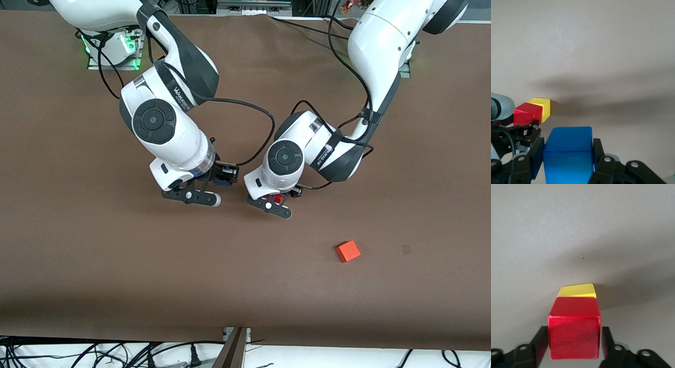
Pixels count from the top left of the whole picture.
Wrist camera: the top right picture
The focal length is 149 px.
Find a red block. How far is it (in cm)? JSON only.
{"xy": [526, 112], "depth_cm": 32.3}
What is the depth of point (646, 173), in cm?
9.8
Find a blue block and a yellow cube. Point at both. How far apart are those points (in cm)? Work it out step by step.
Blue block: at (569, 153), depth: about 13.6 cm
Yellow cube: at (546, 108), depth: about 39.1 cm
Difference across the image: about 7.9 cm
Depth difference = 39.1 - 13.6 = 25.5 cm
Straight-line distance = sqrt(difference across the image^2 + depth difference^2) = sqrt(7.9^2 + 25.5^2) = 26.7 cm
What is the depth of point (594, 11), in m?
0.343
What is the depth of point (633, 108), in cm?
38.2
